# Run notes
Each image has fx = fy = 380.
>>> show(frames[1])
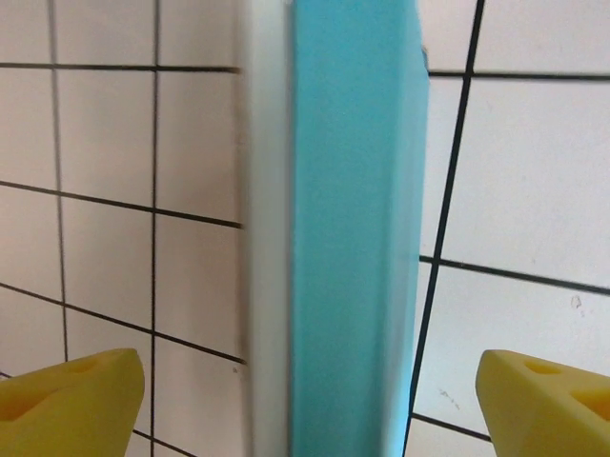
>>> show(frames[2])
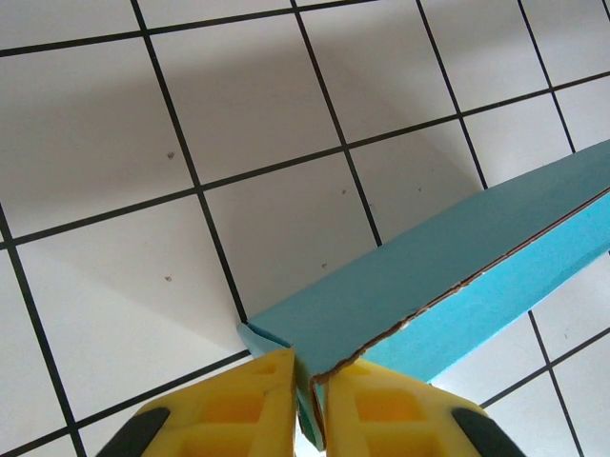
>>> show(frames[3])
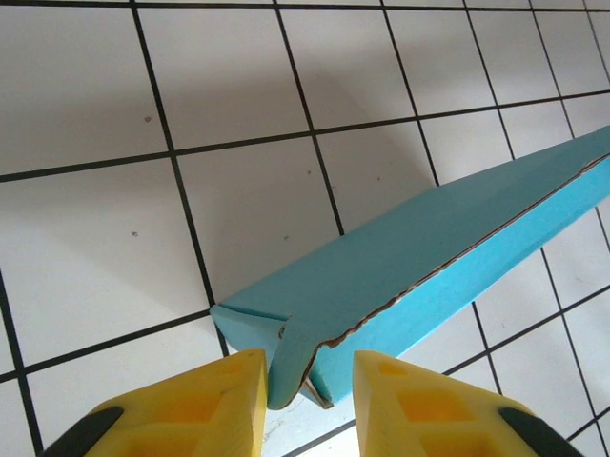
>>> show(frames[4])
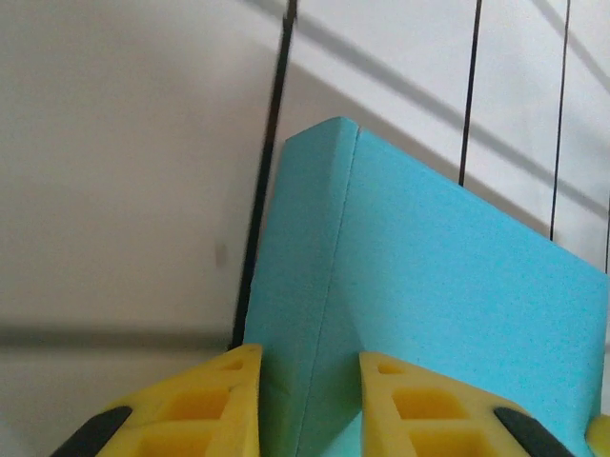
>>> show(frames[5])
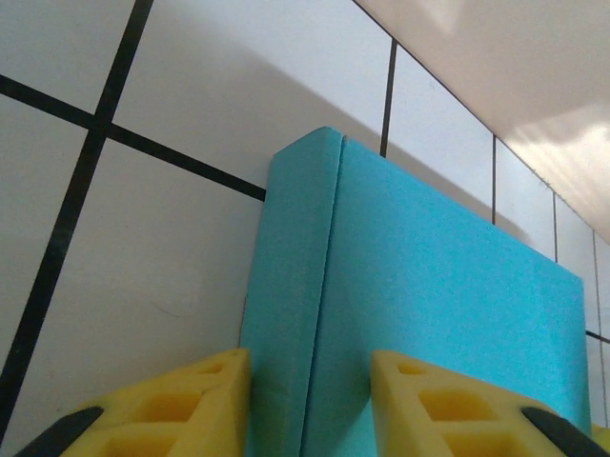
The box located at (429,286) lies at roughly 11.6cm from the camera.
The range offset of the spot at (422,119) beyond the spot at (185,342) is 8.4cm.
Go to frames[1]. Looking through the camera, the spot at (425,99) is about 19.7cm away.
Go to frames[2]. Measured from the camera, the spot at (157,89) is 22.3cm away.
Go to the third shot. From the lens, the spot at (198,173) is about 23.8cm away.
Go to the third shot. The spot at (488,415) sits 6.1cm from the camera.
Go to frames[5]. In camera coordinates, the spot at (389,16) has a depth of 16.3cm.
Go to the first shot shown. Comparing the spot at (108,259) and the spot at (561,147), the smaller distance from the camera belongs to the spot at (561,147).
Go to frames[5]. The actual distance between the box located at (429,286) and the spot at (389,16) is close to 12.0cm.
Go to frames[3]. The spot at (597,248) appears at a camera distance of 37.9cm.
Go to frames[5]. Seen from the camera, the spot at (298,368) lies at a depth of 8.4cm.
